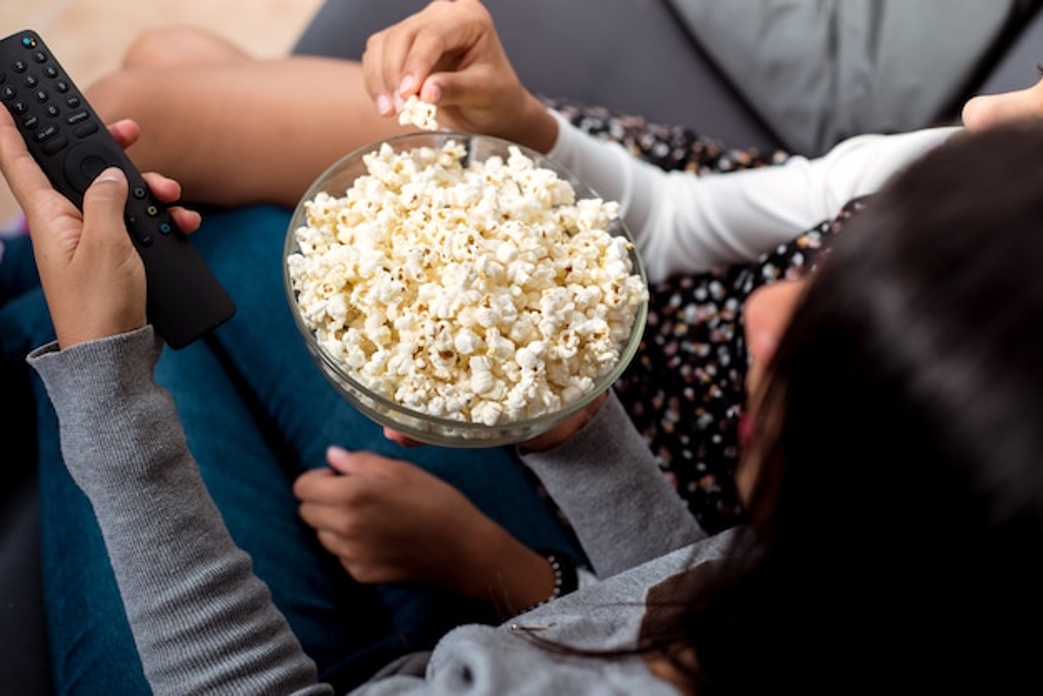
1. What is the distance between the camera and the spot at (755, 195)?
It's 42.7 in away.
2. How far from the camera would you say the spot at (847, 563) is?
Roughly 28.1 in.
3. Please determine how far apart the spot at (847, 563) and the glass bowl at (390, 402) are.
roughly 11.3 in
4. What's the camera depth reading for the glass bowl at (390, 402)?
Approximately 31.9 in.
